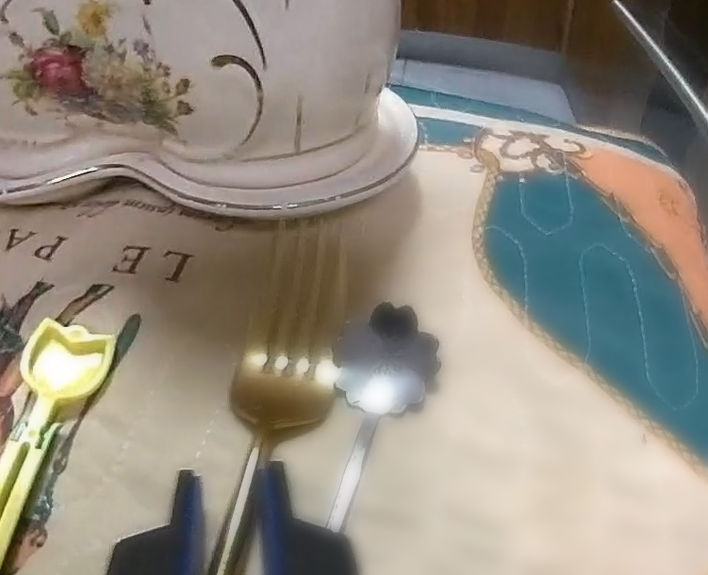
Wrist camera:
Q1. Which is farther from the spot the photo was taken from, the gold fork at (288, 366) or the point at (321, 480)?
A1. The gold fork at (288, 366)

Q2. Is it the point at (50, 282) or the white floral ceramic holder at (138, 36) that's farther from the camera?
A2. The point at (50, 282)

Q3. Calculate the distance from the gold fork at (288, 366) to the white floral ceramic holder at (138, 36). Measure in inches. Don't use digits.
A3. Four inches

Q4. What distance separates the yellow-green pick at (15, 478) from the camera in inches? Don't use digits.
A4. Five inches

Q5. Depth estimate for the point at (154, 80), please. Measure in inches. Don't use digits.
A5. Six inches

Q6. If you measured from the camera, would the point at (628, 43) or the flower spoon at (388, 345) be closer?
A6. The flower spoon at (388, 345)

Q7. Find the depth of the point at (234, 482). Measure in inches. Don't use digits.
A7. Five inches

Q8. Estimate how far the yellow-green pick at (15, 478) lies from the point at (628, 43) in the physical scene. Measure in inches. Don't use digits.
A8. Forty-four inches

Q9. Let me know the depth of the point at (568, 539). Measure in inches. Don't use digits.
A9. Five inches

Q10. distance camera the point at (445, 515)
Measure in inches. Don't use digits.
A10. Five inches

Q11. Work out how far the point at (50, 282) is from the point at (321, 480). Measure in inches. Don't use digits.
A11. Four inches

